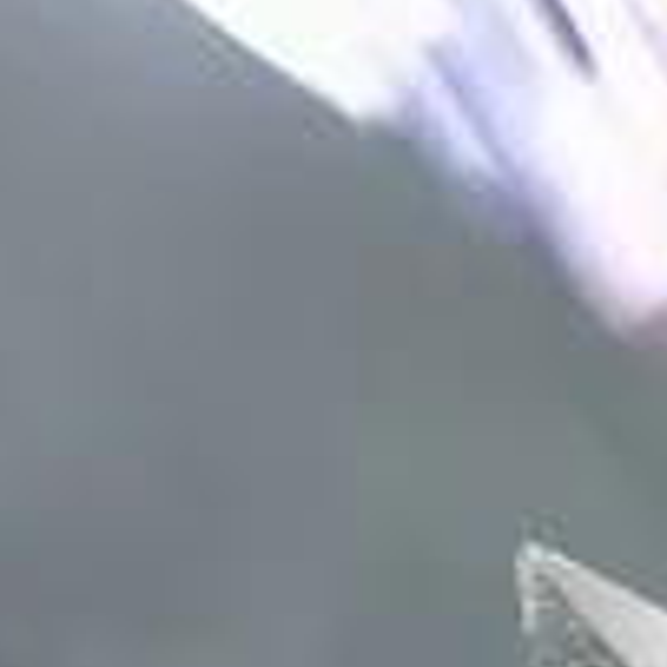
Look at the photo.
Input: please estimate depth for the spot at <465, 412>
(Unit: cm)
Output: About 40.0 centimetres.
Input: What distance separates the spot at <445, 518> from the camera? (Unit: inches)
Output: About 15.9 inches.
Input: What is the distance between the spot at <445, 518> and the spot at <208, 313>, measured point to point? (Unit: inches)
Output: About 3.3 inches.
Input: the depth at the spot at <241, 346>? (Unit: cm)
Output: About 39.4 centimetres.
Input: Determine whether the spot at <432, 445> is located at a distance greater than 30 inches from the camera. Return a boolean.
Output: False
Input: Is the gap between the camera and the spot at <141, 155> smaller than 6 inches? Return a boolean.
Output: False
